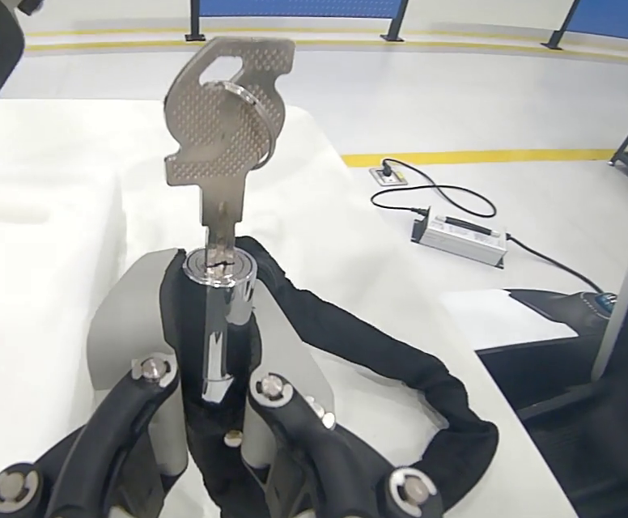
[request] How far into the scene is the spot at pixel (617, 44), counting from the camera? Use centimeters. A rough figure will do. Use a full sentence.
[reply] The distance from the camera to the spot at pixel (617, 44) is 398 cm.
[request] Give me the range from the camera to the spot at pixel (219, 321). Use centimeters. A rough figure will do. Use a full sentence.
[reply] Relative to the camera, the spot at pixel (219, 321) sits at a depth of 10 cm.
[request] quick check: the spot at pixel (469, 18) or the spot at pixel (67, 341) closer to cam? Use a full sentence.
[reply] Comparing the spot at pixel (469, 18) with the spot at pixel (67, 341), the nearer to the camera is the spot at pixel (67, 341).
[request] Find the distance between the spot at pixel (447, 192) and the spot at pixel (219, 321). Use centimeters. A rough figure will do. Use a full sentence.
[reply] The actual distance between the spot at pixel (447, 192) and the spot at pixel (219, 321) is close to 182 cm.
